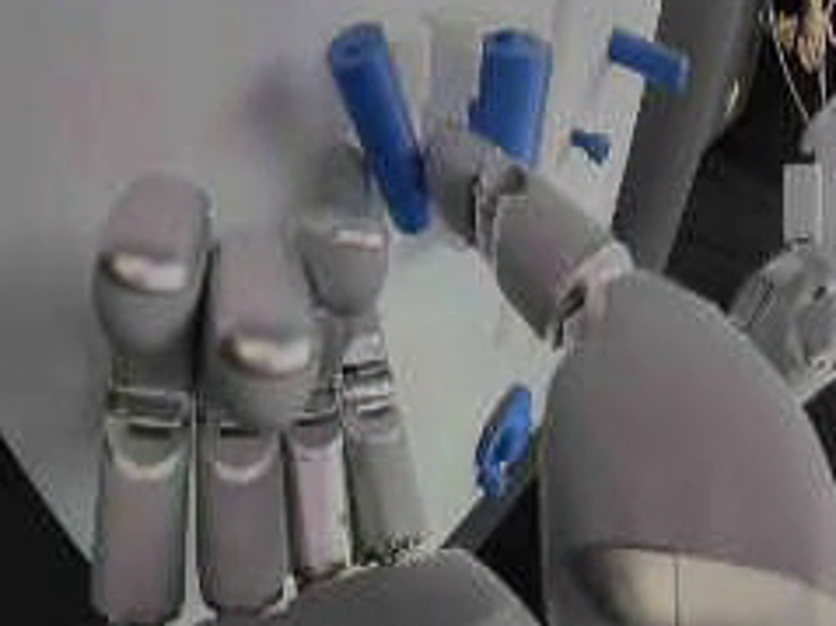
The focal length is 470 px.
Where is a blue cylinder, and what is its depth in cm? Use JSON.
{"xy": [358, 61], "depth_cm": 9.8}
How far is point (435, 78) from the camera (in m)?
0.150
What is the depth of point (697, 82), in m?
0.469
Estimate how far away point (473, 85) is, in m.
0.165
